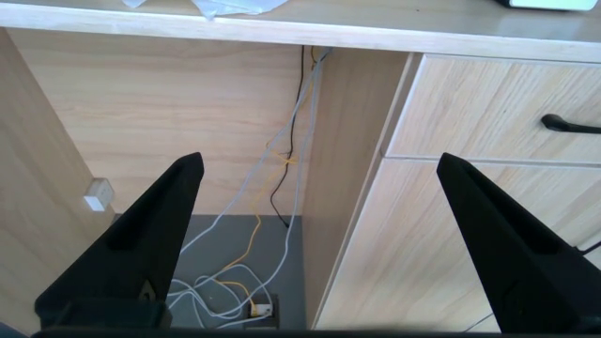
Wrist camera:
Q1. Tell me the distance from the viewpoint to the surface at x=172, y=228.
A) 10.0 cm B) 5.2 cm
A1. A

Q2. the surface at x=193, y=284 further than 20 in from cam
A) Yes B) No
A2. A

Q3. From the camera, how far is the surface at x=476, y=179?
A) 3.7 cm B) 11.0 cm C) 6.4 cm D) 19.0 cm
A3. B

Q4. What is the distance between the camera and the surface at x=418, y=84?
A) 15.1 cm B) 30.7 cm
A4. B

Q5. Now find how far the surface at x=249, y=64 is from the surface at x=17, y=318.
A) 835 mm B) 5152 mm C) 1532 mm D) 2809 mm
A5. A

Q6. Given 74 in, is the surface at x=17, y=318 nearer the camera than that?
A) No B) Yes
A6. B

